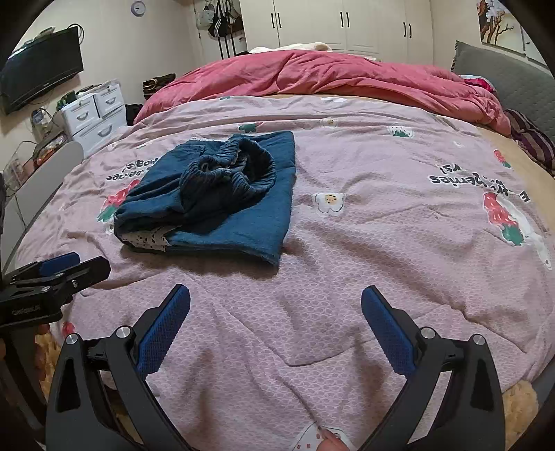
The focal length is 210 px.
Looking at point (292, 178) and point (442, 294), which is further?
point (292, 178)

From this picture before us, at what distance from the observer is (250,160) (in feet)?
0.795

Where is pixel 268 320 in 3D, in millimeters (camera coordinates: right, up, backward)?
(-5, -63, -138)

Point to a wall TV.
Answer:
(37,83)

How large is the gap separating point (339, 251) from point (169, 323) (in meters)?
0.130

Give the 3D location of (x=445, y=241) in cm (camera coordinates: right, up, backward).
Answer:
(16.8, -1.2, -16.1)

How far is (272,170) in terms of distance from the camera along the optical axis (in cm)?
24.5

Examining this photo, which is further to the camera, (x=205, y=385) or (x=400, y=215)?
(x=400, y=215)

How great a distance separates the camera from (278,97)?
0.650 m

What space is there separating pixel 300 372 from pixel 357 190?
0.191 metres

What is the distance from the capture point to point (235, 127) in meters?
0.389

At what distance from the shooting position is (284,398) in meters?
0.101

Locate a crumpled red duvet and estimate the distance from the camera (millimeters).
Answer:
(330, 76), 620 millimeters

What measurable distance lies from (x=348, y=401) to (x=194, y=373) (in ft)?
0.341

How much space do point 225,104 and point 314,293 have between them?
0.548 metres

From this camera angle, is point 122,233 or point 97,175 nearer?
point 122,233

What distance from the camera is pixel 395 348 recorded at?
2.63 inches

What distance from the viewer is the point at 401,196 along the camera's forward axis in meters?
0.214

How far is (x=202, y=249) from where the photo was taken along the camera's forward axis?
17.1cm
